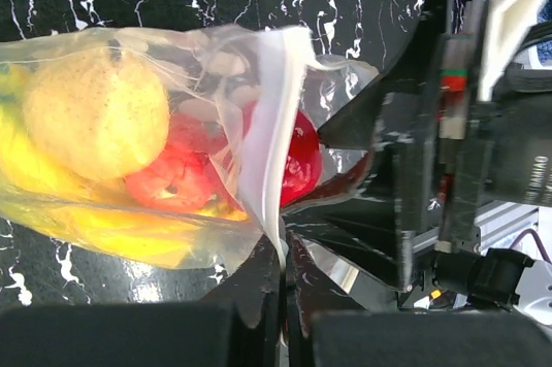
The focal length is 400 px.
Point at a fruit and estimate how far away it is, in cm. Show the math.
Position in the image: (96, 112)
Opposite edges: (32, 137), (165, 93)
Apparent span = √((165 - 32)² + (137 - 93)²) = 140 px
Physical span ≈ 7.4 cm
Depth = focal length · physical span / apparent span = 400 · 7.4 / 140 = 21.1 cm
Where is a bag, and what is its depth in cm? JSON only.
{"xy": [130, 143], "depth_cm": 21.1}
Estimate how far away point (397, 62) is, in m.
0.207
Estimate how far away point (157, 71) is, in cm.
21.2
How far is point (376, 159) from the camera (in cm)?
14.4
